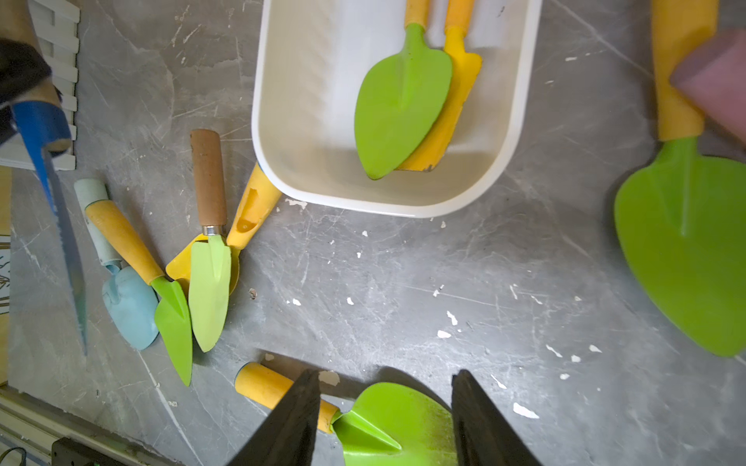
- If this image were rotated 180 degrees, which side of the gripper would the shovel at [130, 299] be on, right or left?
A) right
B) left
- A)
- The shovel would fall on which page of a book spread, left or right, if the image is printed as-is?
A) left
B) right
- A)
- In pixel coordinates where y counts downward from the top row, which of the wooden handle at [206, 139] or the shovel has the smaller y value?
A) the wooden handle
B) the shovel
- A)
